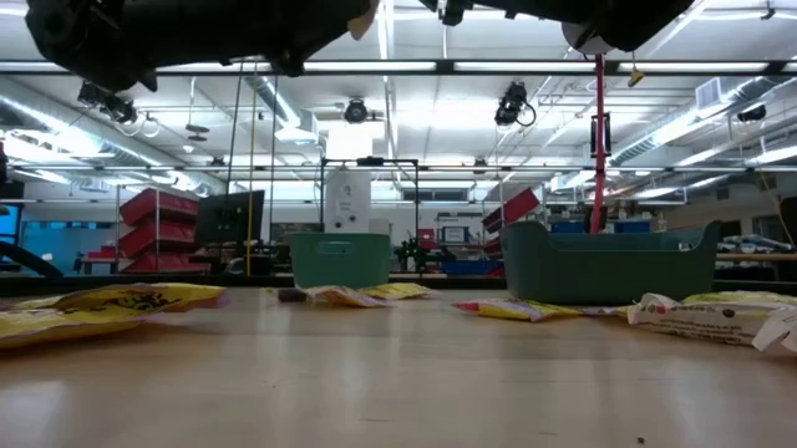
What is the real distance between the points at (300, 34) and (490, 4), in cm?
17.2
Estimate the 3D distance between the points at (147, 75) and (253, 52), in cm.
9.3
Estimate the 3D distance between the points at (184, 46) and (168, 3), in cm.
3.4
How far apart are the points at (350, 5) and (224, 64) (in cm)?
13.3
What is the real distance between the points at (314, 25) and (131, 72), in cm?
15.8
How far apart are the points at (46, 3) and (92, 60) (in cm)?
6.0
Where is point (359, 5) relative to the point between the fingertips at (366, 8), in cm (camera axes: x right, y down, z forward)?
-0.6, 0.5, -1.4
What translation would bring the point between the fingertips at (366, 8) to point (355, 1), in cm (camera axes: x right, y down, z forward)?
-0.9, 0.2, -1.5
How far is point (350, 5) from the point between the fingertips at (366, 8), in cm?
2.2
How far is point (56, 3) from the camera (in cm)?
33.5
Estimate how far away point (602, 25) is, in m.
0.348
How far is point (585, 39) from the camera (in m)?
0.357
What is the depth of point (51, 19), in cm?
33.3
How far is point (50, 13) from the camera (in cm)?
33.4
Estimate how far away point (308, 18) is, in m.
0.352
